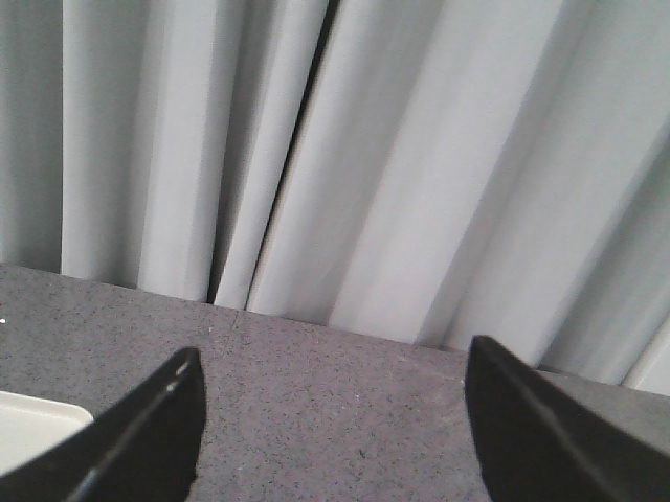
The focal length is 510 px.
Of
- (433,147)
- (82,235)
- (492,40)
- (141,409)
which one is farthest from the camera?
(82,235)

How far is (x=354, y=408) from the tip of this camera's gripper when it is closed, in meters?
0.487

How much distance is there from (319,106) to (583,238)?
359mm

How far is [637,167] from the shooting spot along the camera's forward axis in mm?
584

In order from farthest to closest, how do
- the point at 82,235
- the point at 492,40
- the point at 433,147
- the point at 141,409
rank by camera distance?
the point at 82,235 → the point at 433,147 → the point at 492,40 → the point at 141,409

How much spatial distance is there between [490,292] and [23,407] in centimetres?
55.1

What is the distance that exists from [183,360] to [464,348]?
69.2 centimetres

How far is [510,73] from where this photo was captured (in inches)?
21.00

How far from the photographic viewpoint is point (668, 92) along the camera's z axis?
547mm

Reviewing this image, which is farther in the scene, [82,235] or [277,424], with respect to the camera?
[82,235]

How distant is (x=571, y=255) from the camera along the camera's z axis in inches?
25.39

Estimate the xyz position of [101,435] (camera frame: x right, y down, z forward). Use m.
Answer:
(-0.034, 0.029, 0.077)

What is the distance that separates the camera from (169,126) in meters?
0.574

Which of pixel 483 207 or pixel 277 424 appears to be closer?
pixel 277 424

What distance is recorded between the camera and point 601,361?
726 millimetres

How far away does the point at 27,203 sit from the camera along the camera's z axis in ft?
2.123

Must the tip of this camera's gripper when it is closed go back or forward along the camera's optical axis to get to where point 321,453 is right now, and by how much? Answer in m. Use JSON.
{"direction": "forward", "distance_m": 0.400}

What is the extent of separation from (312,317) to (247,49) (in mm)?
361

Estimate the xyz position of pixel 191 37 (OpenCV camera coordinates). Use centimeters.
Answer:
(-14.1, -20.2, 52.0)

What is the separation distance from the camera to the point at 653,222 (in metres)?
0.636

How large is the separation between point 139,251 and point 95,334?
0.428 ft

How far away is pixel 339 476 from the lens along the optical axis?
19.63 inches

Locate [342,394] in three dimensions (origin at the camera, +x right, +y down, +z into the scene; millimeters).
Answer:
(13, 178, 591)

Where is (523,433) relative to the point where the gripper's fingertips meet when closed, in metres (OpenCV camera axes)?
(0.028, 0.000, -0.032)

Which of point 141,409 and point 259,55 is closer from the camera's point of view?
point 141,409

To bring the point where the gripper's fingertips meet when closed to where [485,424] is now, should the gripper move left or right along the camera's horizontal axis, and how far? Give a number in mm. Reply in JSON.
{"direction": "right", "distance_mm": 27}

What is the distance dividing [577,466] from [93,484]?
6.1 cm
